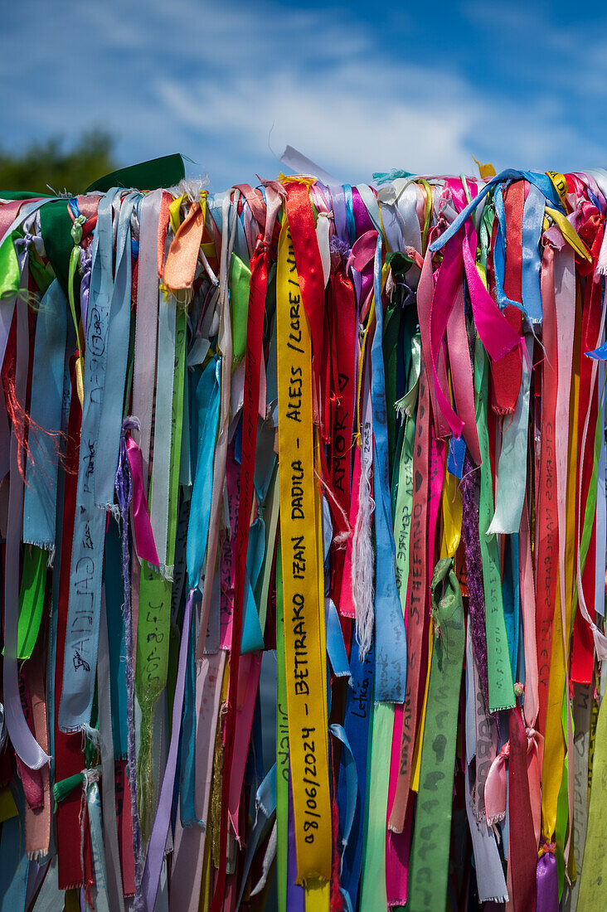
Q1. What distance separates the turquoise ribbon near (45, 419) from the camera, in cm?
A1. roughly 66 centimetres

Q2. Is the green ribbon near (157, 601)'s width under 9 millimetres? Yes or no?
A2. no

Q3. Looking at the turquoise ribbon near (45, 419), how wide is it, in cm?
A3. roughly 2 centimetres

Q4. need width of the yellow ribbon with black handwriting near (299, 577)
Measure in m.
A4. roughly 0.02 metres

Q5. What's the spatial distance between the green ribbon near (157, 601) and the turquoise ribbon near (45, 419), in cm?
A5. roughly 15 centimetres

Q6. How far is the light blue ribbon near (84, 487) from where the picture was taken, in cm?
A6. roughly 65 centimetres

